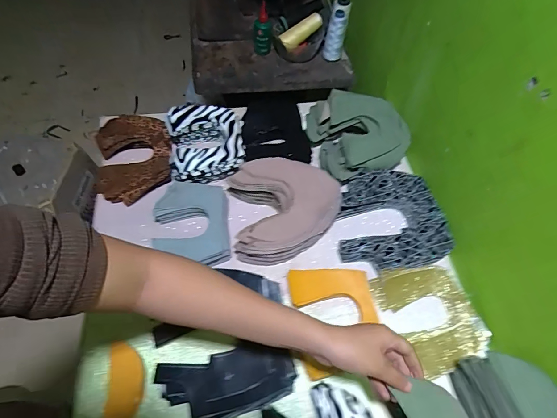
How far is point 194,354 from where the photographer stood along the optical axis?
1.678 feet

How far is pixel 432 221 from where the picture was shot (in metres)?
0.608

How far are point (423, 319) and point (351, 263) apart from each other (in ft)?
0.456

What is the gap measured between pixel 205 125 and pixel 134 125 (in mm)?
140

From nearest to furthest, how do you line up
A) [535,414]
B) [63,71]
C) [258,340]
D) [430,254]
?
[258,340], [535,414], [430,254], [63,71]

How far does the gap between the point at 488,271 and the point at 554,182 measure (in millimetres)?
171

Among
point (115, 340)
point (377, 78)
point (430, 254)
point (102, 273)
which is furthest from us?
point (377, 78)

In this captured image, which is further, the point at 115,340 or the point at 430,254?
the point at 430,254

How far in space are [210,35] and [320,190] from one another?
0.553 metres

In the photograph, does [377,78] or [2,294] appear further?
[377,78]

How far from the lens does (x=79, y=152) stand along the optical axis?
111.0 centimetres

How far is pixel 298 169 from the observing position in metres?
0.624

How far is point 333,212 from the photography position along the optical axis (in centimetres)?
58.7

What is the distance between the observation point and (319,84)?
33.49 inches

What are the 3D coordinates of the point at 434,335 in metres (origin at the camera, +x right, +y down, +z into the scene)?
(0.240, 0.195, 0.541)

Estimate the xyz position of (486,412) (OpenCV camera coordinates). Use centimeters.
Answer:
(27.1, 26.4, 45.7)

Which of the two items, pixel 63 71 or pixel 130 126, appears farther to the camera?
pixel 63 71

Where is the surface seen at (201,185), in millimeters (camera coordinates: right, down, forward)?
(-139, -42, 635)

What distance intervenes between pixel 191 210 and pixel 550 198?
50.9cm

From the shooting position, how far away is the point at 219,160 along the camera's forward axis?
64.2 cm

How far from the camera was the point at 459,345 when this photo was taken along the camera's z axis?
527 mm

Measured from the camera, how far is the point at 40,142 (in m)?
1.135

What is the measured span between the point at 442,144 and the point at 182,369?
1.806ft
